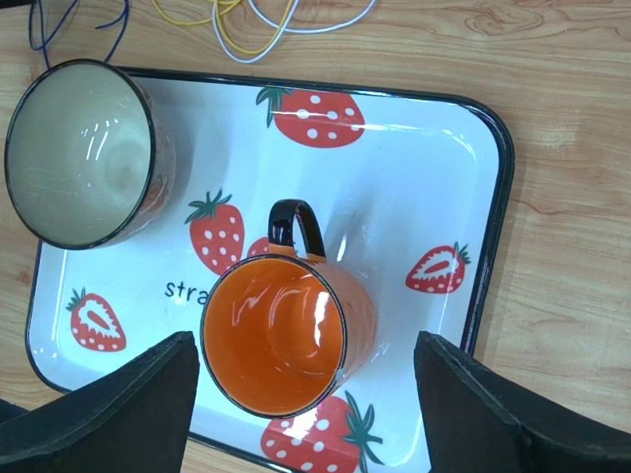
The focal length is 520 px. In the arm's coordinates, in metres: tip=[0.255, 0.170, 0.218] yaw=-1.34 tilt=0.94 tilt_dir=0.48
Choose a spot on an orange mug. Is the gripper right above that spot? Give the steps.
Orange mug: at (289, 313)
Going straight down, the gripper lands at: (408, 316)
Offset right in the image ~ -0.078 m
Offset up in the image ~ 0.003 m
Image right, in the arm's axes = (cos(yaw), sin(yaw)) = (cos(-1.34), sin(-1.34)) = (0.229, -0.973)
Image up, in the arm's axes = (-sin(yaw), cos(yaw)) = (0.973, 0.229)
Move = offset right * image right + offset up * image up = -0.078 * (0.229, -0.973) + 0.003 * (0.973, 0.229) = (-0.015, 0.077) m
Target = tip + move = (0.255, 0.170) + (-0.015, 0.077) = (0.240, 0.247) m
Distance to move = sqrt((-0.015)**2 + 0.077**2) = 0.078 m
Lined up (within 0.02 m)? 0.078 >= 0.02, so no
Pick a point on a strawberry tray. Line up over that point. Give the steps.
Strawberry tray: at (396, 160)
Going straight down, the gripper lands at: (408, 316)
Offset right in the image ~ -0.006 m
Offset up in the image ~ 0.103 m
Image right, in the arm's axes = (cos(yaw), sin(yaw)) = (cos(-1.34), sin(-1.34)) = (0.229, -0.973)
Image up, in the arm's axes = (-sin(yaw), cos(yaw)) = (0.973, 0.229)
Move = offset right * image right + offset up * image up = -0.006 * (0.229, -0.973) + 0.103 * (0.973, 0.229) = (0.099, 0.029) m
Target = tip + move = (0.255, 0.170) + (0.099, 0.029) = (0.354, 0.199) m
Distance to move = sqrt(0.099**2 + 0.029**2) = 0.103 m
Lined up before moving (within 0.02 m)? 0.103 >= 0.02, so no
